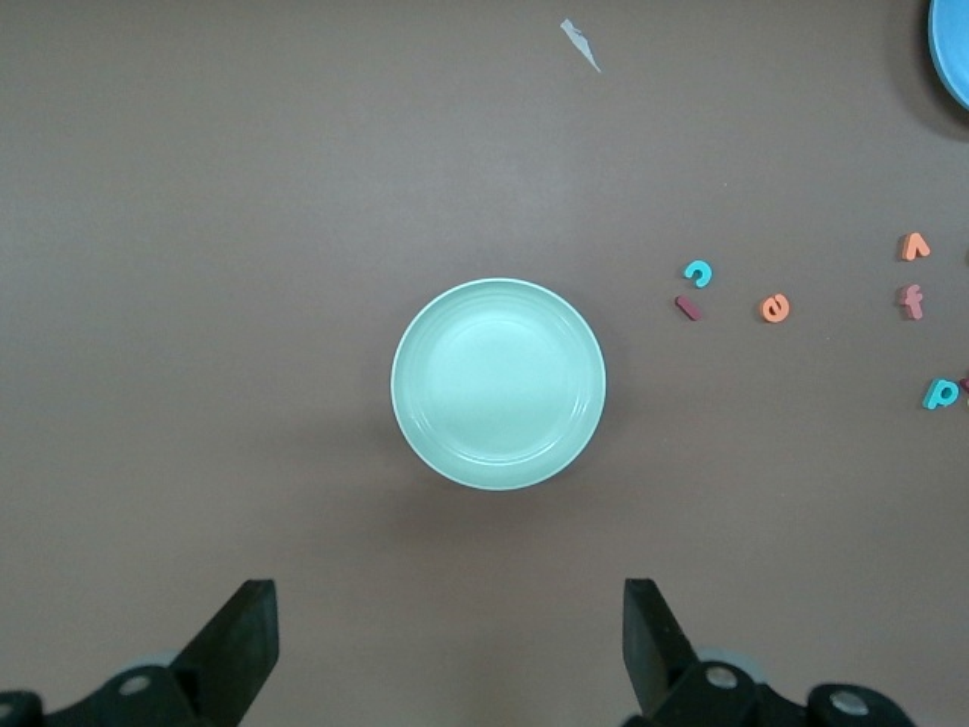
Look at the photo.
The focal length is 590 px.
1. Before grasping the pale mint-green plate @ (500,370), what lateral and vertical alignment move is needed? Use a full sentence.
To line the gripper up with the pale mint-green plate @ (500,370), it should move 2.0 cm right and 2.7 cm up.
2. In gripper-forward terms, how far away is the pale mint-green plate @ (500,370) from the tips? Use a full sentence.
Along the gripper's pointing direction, the pale mint-green plate @ (500,370) lies ahead of the fingertips by 39.7 cm.
